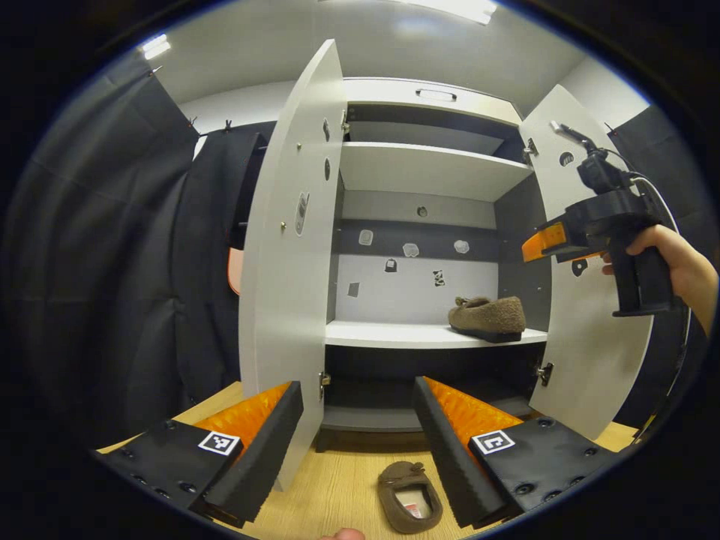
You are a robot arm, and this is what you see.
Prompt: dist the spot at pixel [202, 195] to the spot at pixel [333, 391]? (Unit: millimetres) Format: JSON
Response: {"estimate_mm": 1031}

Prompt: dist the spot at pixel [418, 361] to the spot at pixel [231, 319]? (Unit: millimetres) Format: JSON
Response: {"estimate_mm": 777}

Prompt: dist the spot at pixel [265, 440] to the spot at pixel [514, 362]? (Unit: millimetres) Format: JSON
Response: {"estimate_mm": 673}

